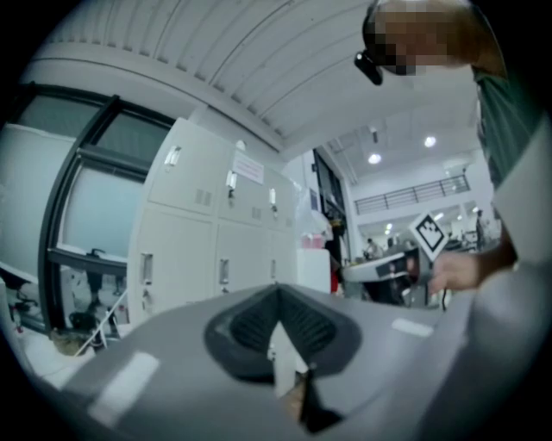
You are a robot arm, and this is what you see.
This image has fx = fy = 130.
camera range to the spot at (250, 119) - 1.31 m
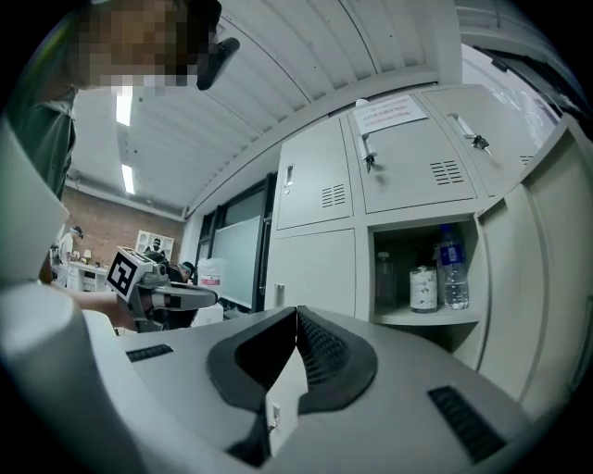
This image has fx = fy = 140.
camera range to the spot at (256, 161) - 1.67 m
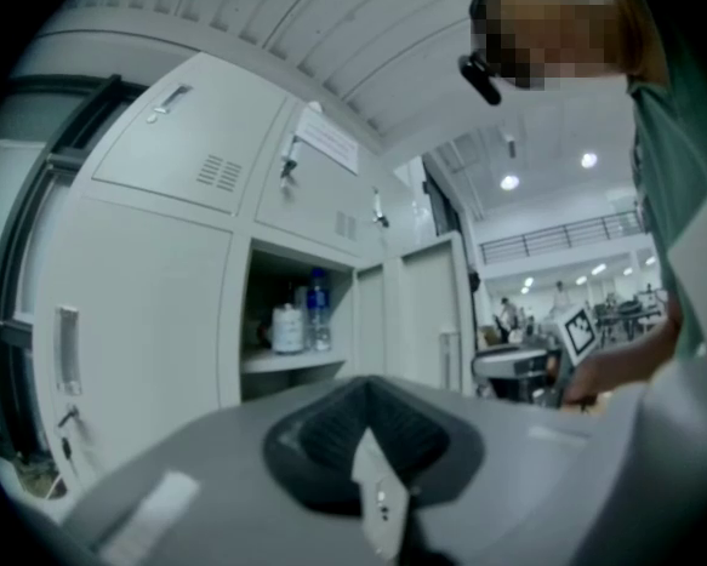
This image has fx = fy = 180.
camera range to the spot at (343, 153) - 0.48 m
